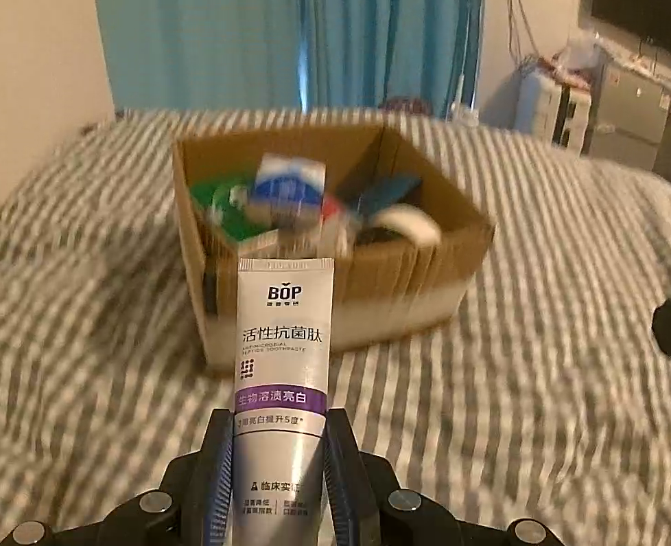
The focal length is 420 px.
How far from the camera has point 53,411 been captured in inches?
9.66

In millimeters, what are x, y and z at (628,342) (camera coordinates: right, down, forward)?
(285, 56, 331)

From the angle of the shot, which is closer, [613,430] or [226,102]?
[613,430]

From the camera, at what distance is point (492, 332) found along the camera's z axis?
34.8 cm

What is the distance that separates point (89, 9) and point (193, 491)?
807mm

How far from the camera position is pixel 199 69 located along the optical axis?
3.569ft

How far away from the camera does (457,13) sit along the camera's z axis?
184.3 centimetres

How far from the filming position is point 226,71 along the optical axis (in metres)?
1.247

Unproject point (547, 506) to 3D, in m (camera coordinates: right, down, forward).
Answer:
(0.146, 0.147, 0.223)

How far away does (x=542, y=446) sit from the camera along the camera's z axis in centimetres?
26.1

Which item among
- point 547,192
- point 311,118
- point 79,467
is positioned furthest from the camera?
point 311,118

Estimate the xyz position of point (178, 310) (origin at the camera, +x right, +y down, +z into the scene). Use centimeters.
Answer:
(-12.6, 2.9, 32.3)

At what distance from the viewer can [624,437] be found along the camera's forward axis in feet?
0.847

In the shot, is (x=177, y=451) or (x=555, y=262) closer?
(x=177, y=451)

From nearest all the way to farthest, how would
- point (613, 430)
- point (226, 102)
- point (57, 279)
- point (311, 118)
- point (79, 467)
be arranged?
1. point (79, 467)
2. point (613, 430)
3. point (57, 279)
4. point (311, 118)
5. point (226, 102)

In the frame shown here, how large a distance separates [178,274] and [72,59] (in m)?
0.497

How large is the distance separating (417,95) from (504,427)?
7.339ft

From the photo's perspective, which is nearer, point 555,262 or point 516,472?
point 516,472

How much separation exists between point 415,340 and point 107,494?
260mm

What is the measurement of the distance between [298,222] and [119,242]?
22.0 centimetres

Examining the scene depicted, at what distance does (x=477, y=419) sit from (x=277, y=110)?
1.943 feet

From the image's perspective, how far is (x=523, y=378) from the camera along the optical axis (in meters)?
0.307

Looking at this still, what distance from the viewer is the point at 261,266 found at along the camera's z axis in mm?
124
